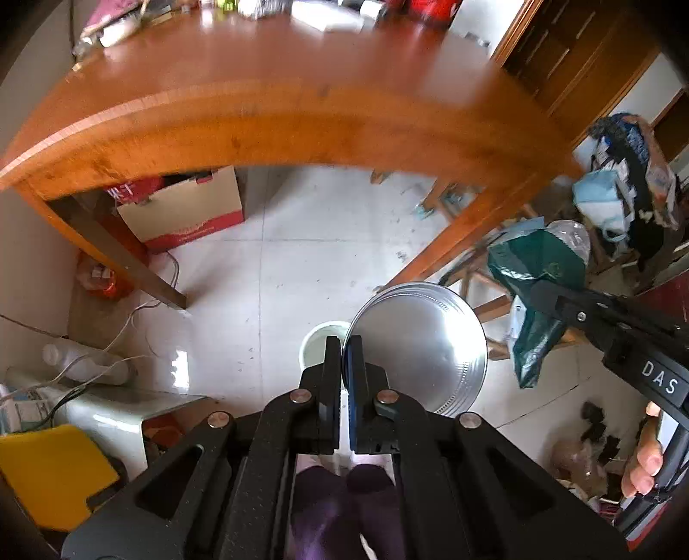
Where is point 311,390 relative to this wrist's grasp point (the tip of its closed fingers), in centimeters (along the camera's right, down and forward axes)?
(-1.1, 0.3, -4.6)

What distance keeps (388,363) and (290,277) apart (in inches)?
29.00

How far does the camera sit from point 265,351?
2.452ft

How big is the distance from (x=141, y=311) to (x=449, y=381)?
92.4 centimetres

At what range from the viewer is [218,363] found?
702mm

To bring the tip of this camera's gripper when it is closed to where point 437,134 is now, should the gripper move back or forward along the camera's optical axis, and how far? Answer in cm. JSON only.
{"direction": "forward", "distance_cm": 5.8}

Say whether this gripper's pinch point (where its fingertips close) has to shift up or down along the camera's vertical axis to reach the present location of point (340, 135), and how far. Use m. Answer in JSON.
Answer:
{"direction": "up", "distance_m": 0.153}

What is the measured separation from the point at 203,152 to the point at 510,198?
0.366 m

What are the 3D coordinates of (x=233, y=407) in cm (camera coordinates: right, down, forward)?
(-32.9, 38.0, 66.6)

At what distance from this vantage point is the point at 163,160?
185 mm

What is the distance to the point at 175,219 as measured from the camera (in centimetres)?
65.5

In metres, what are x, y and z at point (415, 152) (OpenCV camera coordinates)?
(0.066, -0.118, 0.222)

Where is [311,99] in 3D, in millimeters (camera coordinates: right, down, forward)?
(-23, -120, 148)

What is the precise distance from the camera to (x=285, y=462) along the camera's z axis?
0.173 feet

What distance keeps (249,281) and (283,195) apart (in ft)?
1.159

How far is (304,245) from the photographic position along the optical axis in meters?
0.888

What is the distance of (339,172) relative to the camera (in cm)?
102.7

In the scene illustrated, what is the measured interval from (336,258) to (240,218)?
360 millimetres

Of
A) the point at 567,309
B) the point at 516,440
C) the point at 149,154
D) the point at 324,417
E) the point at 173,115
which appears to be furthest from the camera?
the point at 516,440

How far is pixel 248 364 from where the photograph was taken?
2.368 ft

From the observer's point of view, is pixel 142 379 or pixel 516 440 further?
pixel 516 440

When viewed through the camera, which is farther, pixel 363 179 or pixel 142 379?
pixel 363 179

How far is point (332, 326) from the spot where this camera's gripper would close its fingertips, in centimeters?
53.7

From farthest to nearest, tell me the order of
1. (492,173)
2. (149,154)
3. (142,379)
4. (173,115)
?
(142,379)
(492,173)
(149,154)
(173,115)

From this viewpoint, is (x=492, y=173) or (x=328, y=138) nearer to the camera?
(x=328, y=138)

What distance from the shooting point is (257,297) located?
799mm

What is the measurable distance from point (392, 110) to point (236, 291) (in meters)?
0.749
